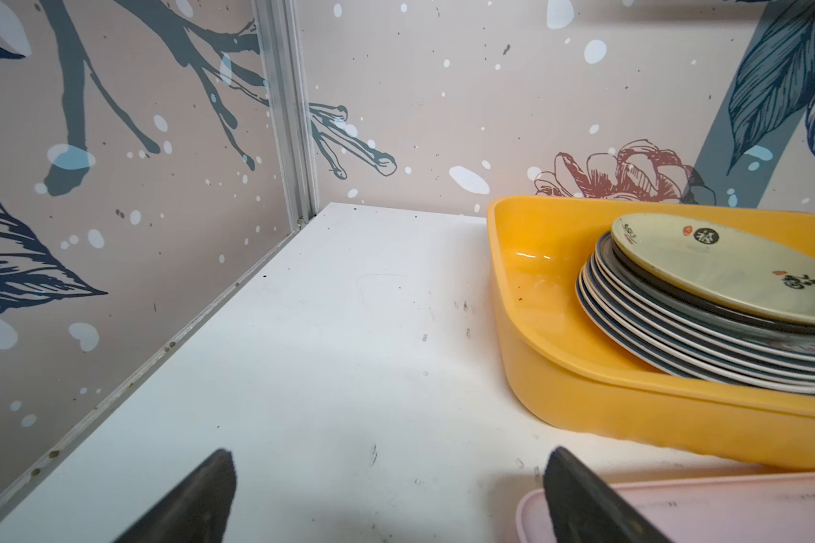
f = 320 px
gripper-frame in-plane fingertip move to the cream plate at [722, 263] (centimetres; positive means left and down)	[-28.4, 2.3]
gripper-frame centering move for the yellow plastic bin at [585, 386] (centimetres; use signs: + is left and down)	[-10.5, 3.5]
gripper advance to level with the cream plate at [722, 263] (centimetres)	18.2
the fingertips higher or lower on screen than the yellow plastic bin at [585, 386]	lower
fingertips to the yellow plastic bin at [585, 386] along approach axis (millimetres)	65
